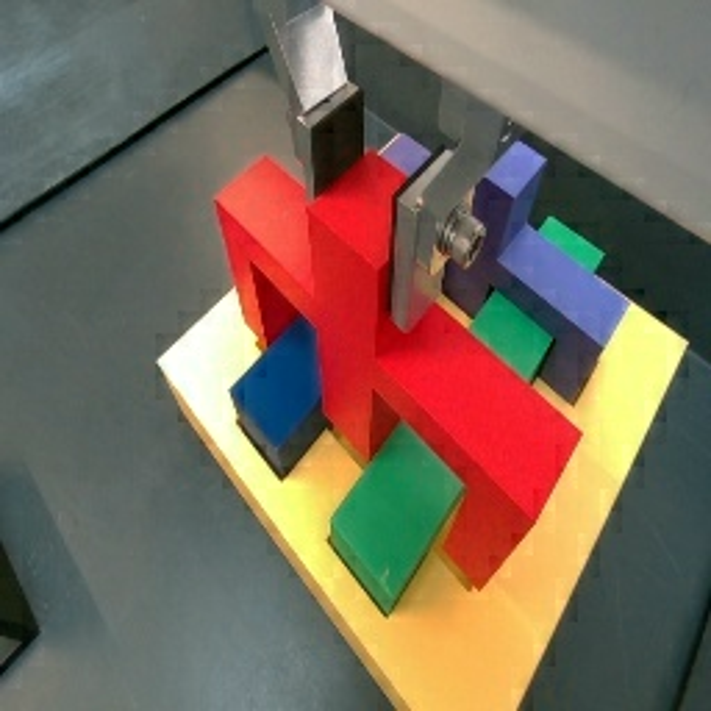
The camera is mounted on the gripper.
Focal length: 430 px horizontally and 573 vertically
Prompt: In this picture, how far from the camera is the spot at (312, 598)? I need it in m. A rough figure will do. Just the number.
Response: 0.25

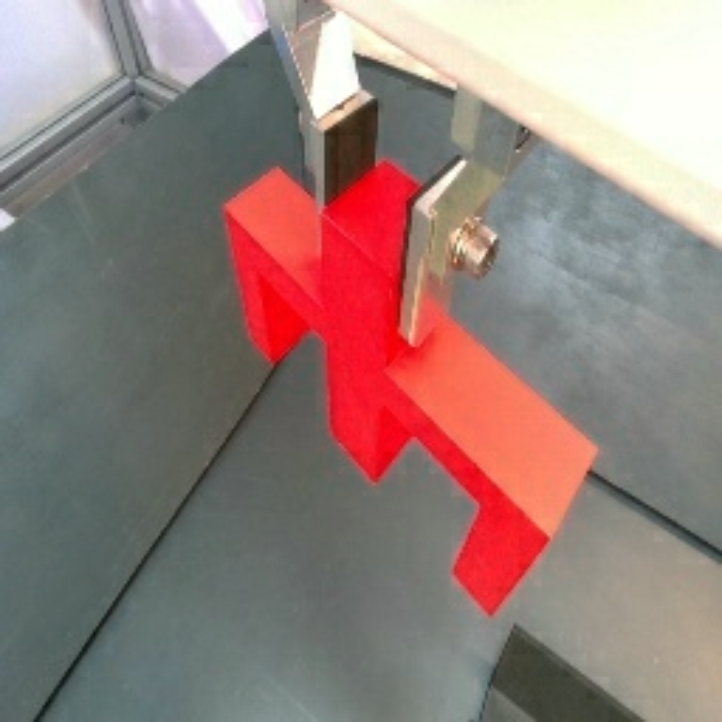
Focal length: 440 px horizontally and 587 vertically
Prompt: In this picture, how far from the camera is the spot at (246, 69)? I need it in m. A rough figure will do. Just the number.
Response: 0.69

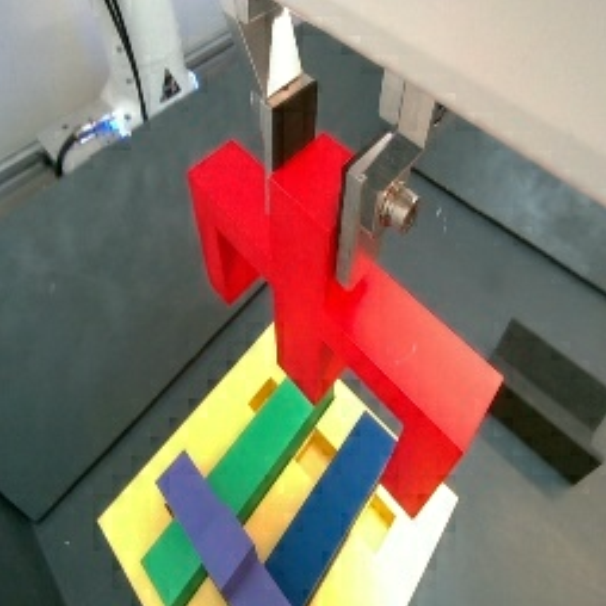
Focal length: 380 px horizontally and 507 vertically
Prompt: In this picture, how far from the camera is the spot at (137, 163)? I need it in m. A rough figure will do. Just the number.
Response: 0.43

